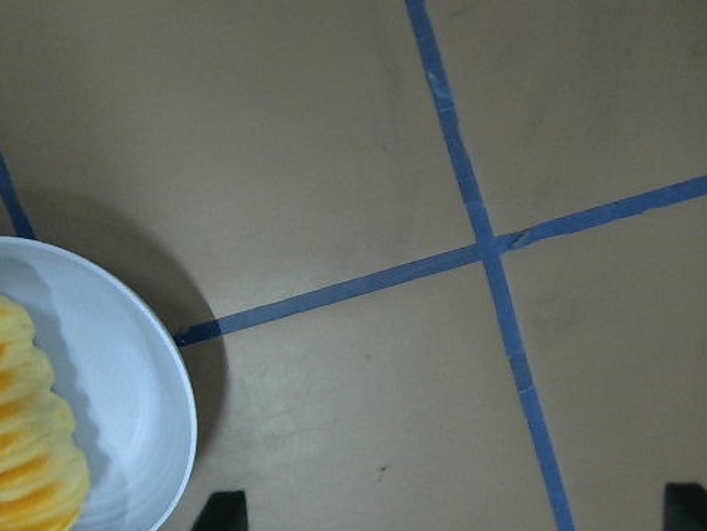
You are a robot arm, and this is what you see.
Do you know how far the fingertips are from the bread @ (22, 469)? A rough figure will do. 31 centimeters
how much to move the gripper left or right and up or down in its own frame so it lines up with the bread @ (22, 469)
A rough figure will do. left by 22 centimeters; down by 8 centimeters
